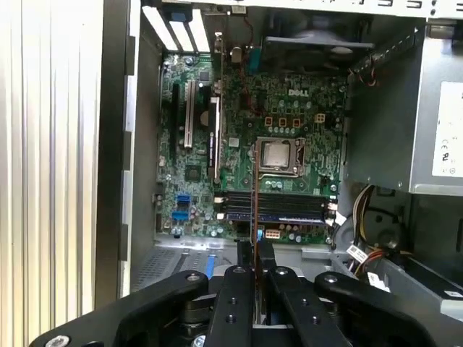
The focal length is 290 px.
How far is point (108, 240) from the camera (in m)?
0.23
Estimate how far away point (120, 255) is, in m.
0.24
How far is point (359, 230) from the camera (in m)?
0.39
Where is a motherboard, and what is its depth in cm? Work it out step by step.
Location: (285, 116)
Edge pixels: (159, 144), (340, 154)
Size in pixels = √((340 − 159)² + (154 − 144)²) = 181 px
Physical size ≈ 24.4 cm
Depth = focal length × physical size ÷ size in pixels = 290 × 24.4 ÷ 181 = 39.1 cm
